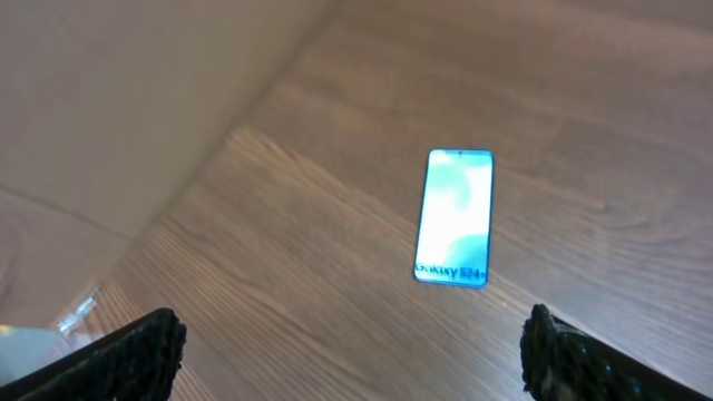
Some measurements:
> I need the width of the phone. In cm, please. Tell me briefly.
Around 7.4 centimetres across.
> How far does the phone extend at its longest? In cm, please. Tell me briefly.
Around 15.8 centimetres, longest side.
> How far is the phone from where the picture was taken? In cm, please. Answer in a sentence.
It's 38.2 centimetres away.
